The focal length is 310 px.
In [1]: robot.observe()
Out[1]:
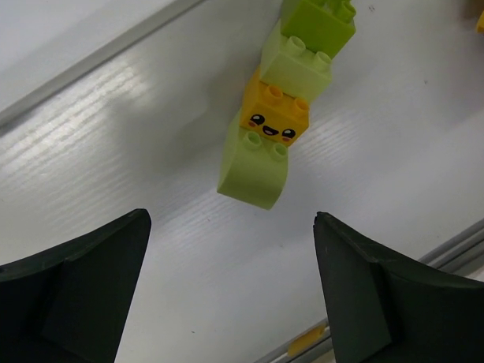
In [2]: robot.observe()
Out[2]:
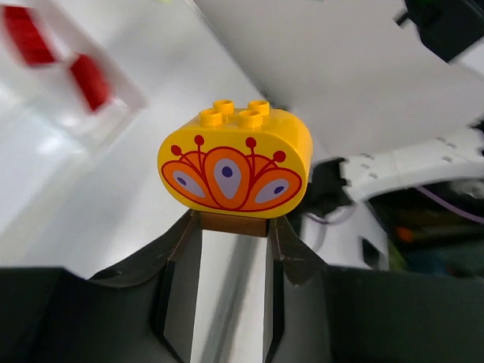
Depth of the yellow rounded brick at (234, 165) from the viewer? roughly 11.4 centimetres
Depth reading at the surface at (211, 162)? roughly 11.6 centimetres
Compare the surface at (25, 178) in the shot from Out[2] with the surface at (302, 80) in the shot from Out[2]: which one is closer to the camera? the surface at (25, 178) in the shot from Out[2]
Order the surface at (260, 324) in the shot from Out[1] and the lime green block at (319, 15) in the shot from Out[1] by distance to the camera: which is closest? the lime green block at (319, 15) in the shot from Out[1]
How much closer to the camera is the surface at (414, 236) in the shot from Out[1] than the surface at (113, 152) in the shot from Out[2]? 12.5 centimetres
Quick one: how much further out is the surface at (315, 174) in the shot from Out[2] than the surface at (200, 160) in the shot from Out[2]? roughly 43.7 centimetres
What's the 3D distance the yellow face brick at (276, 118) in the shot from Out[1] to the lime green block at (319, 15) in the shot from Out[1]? roughly 5.1 centimetres
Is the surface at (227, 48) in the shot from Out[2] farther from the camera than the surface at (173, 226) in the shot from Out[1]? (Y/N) Y
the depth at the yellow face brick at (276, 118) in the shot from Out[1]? roughly 15.8 centimetres
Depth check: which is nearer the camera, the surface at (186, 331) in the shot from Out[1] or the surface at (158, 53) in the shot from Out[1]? the surface at (158, 53) in the shot from Out[1]
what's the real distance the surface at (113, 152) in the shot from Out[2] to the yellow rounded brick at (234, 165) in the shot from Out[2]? roughly 30.2 centimetres
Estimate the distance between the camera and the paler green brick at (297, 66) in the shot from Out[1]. roughly 15.1 centimetres
